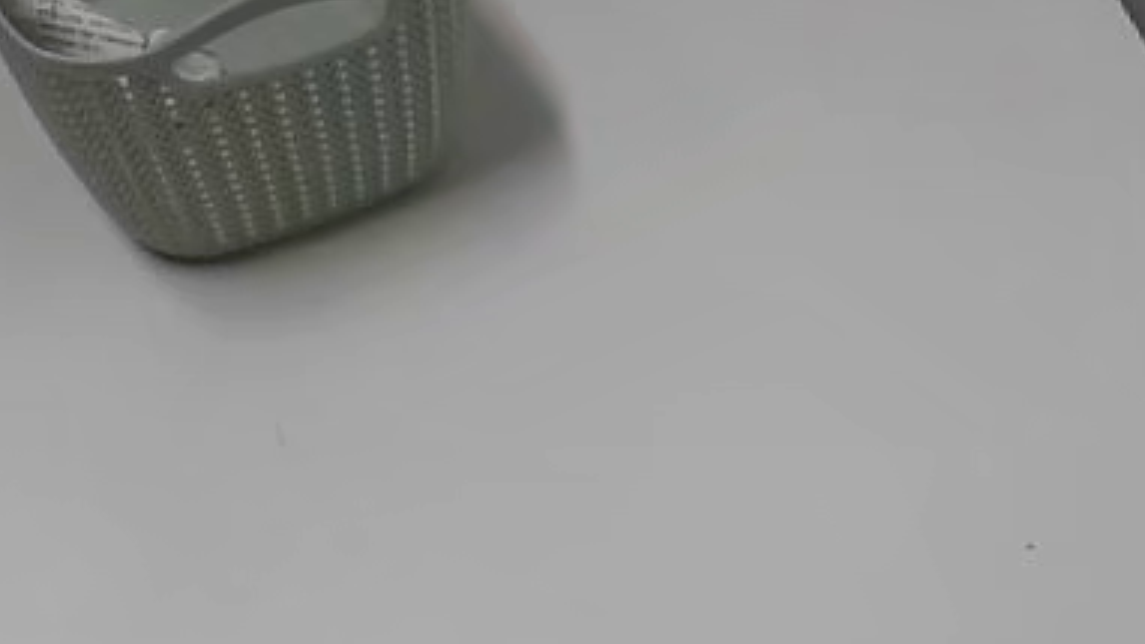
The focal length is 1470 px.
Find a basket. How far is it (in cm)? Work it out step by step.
Pixel: (349, 49)
Endpoints: (10, 64), (460, 64)
Apparent span = 460 − 10 = 450 px
Actual span ≈ 13.6 cm
Depth = focal length × actual span ÷ apparent span = 1470 × 13.6 ÷ 450 = 44.4 cm
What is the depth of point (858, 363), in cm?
45.7
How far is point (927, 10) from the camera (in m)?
0.563
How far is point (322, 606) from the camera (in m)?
0.411
